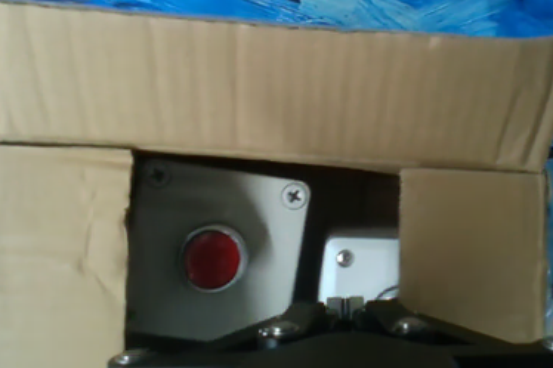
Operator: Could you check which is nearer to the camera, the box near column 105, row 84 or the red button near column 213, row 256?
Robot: box
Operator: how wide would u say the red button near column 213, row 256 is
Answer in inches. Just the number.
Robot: 0.9
